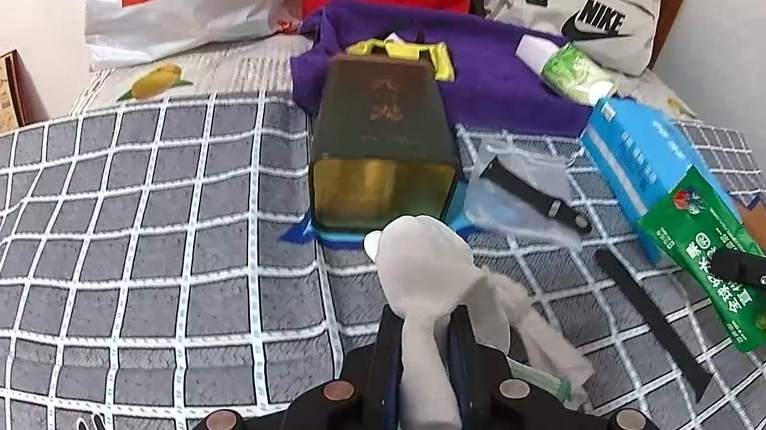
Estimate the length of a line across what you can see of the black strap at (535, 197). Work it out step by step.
Physical size ≈ 8.9 cm
Edges: (488, 166), (585, 230)
Apparent size = √((585 − 488)² + (230 − 166)²) = 116 px
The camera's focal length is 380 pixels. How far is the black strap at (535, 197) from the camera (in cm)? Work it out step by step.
Distance from the camera = focal length × physical size ÷ apparent size = 380 × 8.9 ÷ 116 = 29.2 cm
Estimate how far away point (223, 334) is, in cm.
16.9
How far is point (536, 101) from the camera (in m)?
0.316
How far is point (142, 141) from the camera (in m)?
0.232
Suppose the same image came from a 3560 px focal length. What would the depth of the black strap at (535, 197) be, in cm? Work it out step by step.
Distance from the camera = focal length × physical size ÷ apparent size = 3560 × 8.9 ÷ 116 = 273.1 cm
